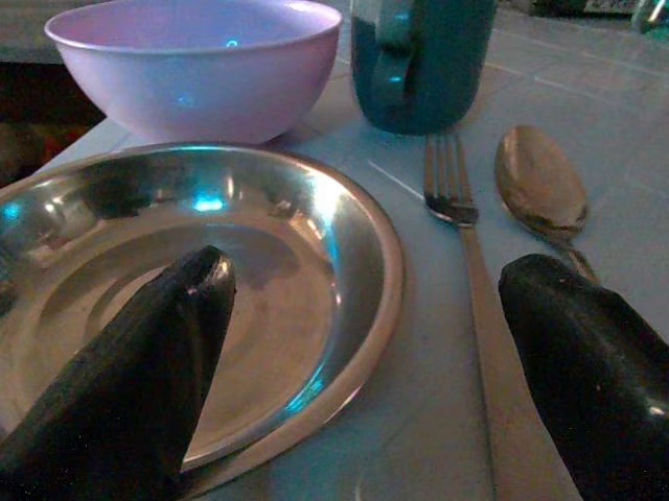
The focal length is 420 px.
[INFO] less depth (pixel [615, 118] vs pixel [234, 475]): pixel [234, 475]
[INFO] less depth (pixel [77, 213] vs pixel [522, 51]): pixel [77, 213]
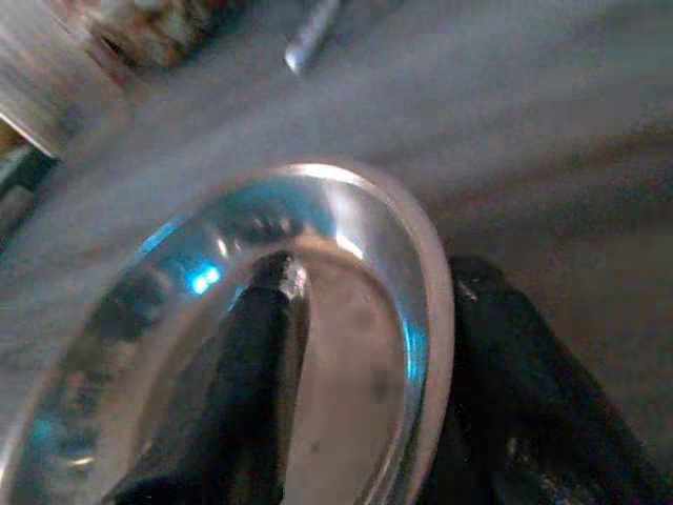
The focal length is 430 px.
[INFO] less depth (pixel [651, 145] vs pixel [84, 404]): pixel [651, 145]
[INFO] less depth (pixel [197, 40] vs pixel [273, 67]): pixel [273, 67]
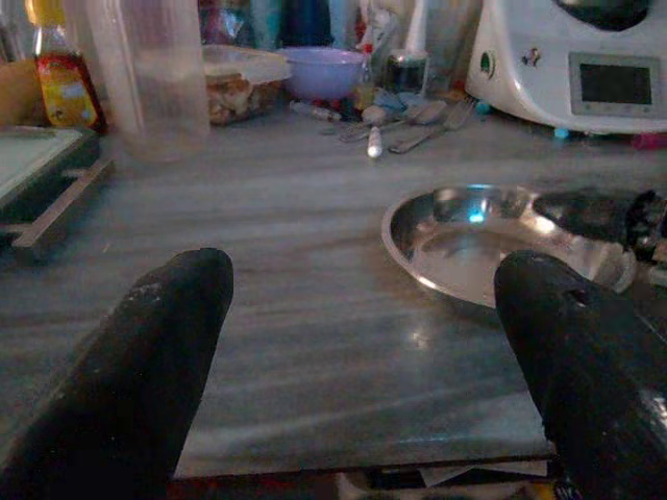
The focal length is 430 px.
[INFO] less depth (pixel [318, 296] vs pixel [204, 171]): pixel [318, 296]
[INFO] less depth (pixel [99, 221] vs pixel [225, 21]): pixel [99, 221]
